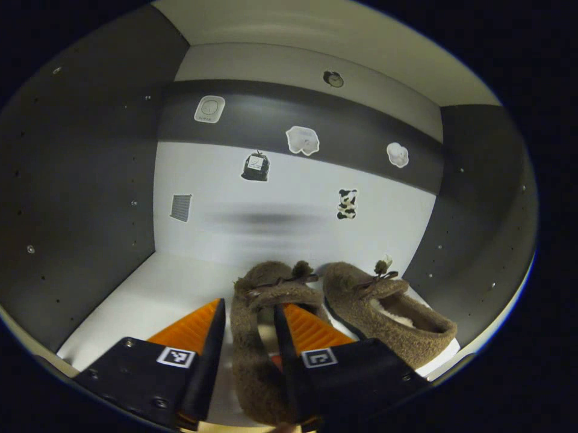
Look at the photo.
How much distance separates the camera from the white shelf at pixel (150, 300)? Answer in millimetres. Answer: around 160 mm
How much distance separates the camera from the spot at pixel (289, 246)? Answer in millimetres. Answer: around 291 mm
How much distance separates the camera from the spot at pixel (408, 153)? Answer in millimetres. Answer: around 259 mm
